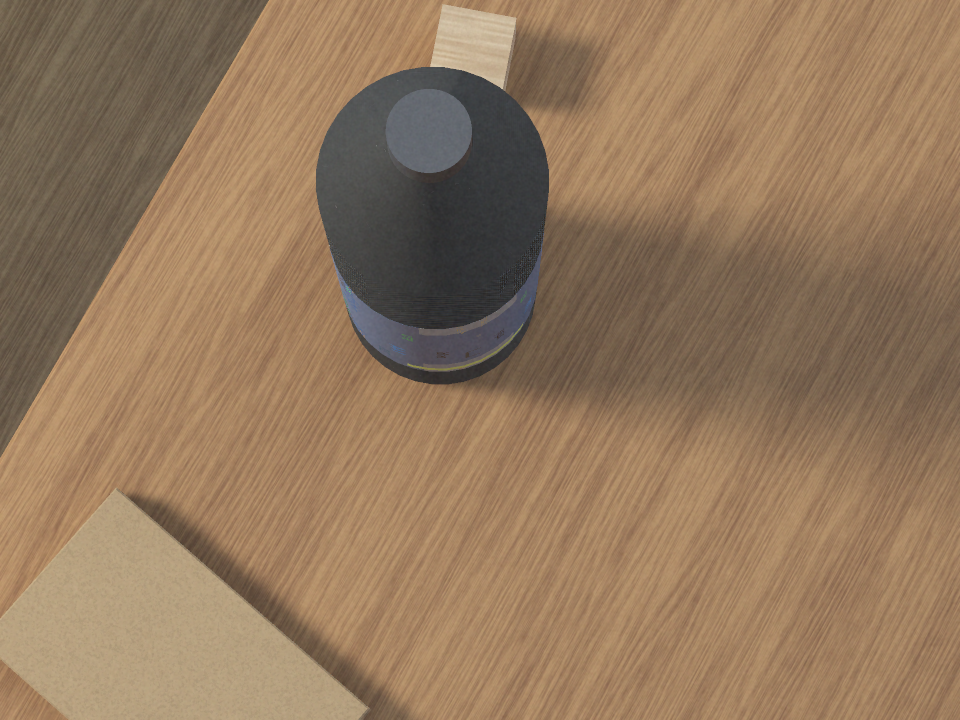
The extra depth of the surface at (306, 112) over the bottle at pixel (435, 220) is 0.9 ft.
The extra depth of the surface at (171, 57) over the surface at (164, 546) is 2.6 ft.
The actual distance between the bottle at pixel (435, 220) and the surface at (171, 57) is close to 3.5 ft.
